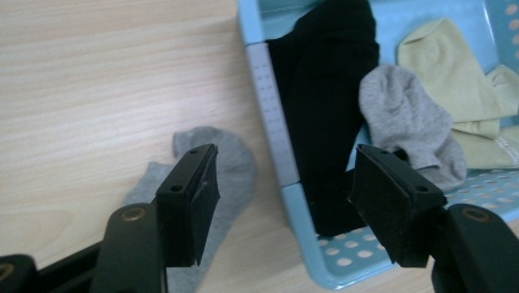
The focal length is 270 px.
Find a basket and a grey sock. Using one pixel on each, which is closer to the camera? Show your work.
Basket: at (344, 259), depth ~ 16.7 cm
Grey sock: at (409, 123), depth ~ 23.5 cm
Compare the depths: 16.7 < 23.5
Closer: basket
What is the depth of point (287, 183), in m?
0.144
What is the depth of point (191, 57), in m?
0.214
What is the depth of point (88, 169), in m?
0.197
